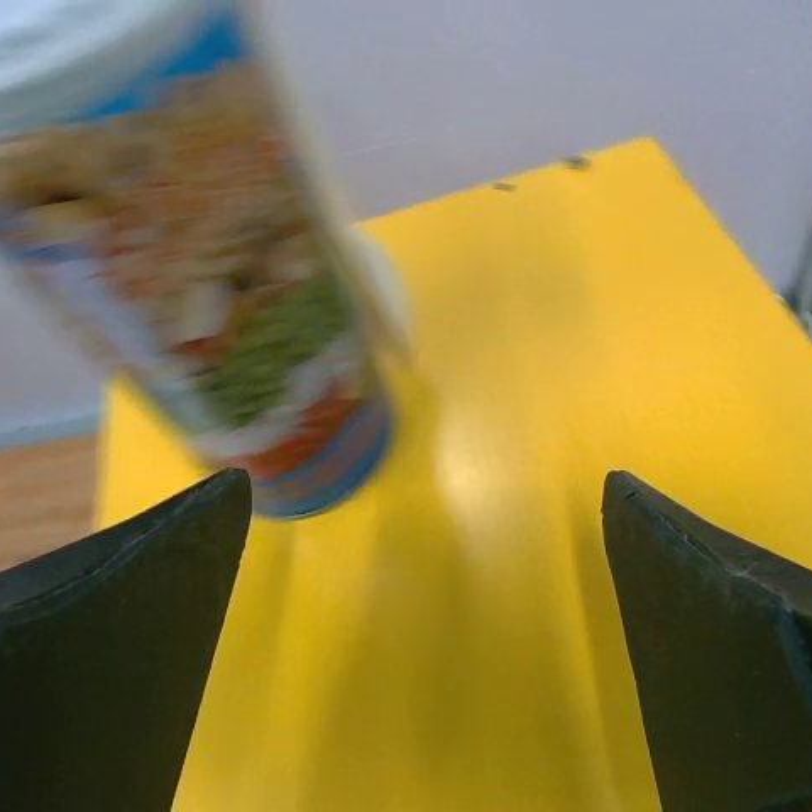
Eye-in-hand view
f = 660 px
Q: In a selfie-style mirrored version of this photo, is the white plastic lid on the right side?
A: Yes
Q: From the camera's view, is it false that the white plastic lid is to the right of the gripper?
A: Yes
